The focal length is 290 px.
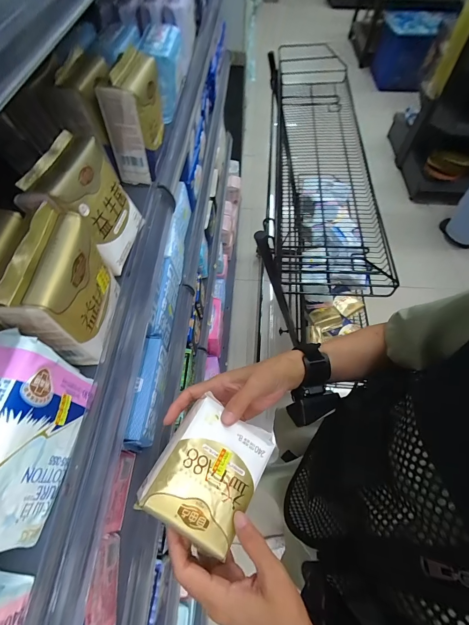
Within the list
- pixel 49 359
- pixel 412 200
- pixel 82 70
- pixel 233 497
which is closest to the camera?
pixel 49 359

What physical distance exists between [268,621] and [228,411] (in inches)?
6.22

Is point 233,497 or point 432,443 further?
point 233,497

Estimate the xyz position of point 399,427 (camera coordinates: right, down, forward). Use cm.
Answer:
(13.9, 9.7, 24.5)

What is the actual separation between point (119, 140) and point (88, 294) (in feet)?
0.752

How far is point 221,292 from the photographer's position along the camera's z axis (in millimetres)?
1340

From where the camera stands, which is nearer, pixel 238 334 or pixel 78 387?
pixel 78 387

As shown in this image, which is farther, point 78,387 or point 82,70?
point 82,70

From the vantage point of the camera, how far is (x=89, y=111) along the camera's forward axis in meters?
0.328

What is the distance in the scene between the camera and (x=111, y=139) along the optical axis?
0.356 metres

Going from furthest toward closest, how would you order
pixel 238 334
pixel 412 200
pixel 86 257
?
pixel 412 200 > pixel 238 334 > pixel 86 257

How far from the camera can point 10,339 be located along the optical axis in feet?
0.625

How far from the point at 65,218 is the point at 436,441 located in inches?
12.76

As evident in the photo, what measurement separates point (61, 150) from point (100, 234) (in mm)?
81

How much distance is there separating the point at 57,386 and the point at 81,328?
0.153 feet

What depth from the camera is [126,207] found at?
32.1 centimetres

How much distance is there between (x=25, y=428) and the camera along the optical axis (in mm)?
182

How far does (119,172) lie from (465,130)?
2682mm

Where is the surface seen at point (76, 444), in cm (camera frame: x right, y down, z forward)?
(-12.9, 10.8, 23.8)

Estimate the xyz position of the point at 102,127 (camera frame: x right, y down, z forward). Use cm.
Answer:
(-15.6, -21.8, 34.4)

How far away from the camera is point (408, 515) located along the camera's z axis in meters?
0.220

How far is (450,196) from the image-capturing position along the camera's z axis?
6.965ft

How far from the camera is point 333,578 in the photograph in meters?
0.295
